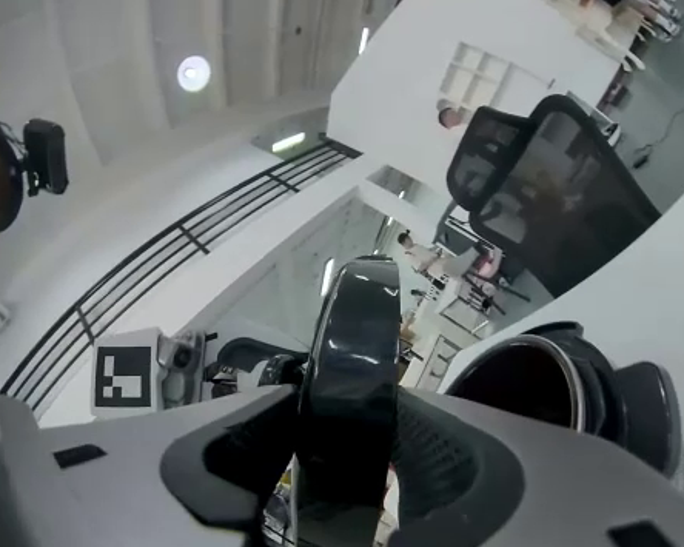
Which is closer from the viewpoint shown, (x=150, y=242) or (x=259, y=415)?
(x=259, y=415)

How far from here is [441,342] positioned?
2380 mm

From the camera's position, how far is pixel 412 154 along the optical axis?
142.23 inches

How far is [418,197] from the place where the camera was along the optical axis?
17.392ft

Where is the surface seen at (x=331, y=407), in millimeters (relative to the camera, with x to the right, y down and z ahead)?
(-5, 61, 97)

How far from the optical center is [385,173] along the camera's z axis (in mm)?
4331

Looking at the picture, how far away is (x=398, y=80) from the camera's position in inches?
115.91

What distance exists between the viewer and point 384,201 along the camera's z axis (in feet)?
11.538

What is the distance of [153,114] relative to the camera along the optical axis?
135.83 inches

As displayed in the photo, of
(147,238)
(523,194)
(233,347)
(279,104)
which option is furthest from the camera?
(279,104)

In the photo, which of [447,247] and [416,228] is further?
[416,228]

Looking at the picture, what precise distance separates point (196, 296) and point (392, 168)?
414.2 cm

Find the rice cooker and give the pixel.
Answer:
[556, 396]

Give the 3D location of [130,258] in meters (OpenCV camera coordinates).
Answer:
(-2.890, -0.207, 2.547)

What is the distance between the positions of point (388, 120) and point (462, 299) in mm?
3061

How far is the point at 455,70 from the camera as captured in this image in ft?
7.914

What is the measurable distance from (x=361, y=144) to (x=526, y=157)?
4.166 m

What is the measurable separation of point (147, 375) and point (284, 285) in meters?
3.949
